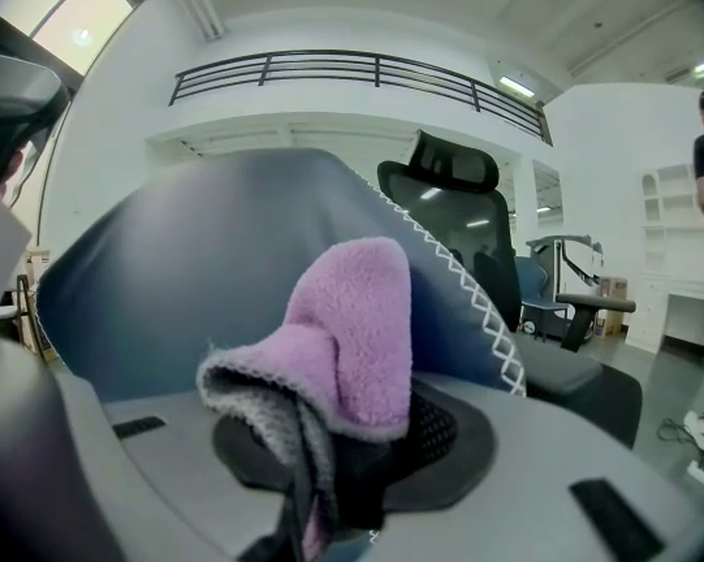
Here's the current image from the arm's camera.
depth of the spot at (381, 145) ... 2.6 metres
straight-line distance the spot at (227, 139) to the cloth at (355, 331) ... 3.6 metres
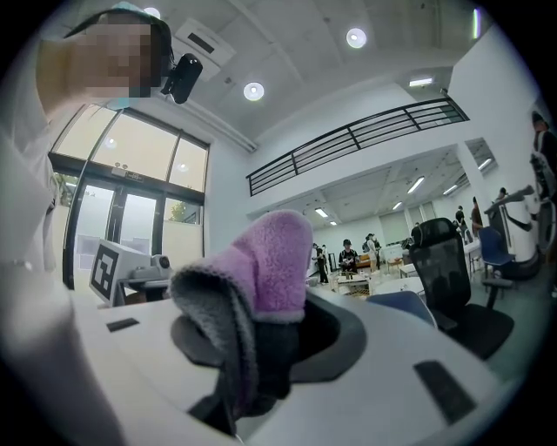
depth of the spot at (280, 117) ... 3.3 metres
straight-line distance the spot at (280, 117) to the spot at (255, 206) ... 2.8 metres
